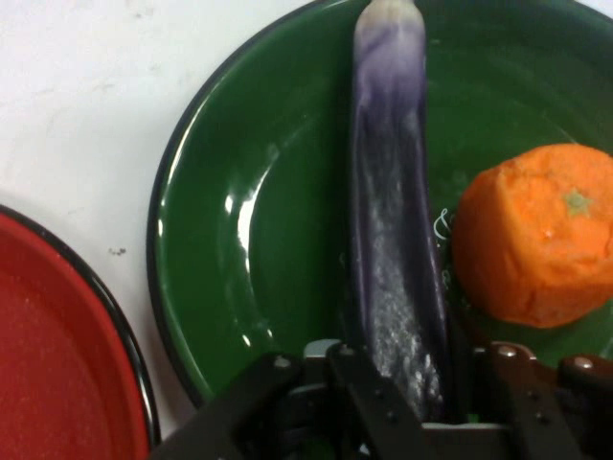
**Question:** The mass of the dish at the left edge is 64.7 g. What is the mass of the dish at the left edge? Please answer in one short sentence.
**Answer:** The mass of the dish is 64.7 g.

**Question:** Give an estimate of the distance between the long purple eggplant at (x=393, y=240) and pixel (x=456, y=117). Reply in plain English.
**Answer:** roughly 99 millimetres

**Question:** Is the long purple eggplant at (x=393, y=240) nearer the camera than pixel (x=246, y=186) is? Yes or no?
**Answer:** Yes

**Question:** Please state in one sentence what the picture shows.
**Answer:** The picture shows a dark gripper over a green dish that holds a long purple eggplant and a rounded orange item, with part of a red dish at the left on a white surface.

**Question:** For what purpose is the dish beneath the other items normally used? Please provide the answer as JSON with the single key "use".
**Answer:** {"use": "holding or serving food"}

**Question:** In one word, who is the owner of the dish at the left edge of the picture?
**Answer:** Unknown

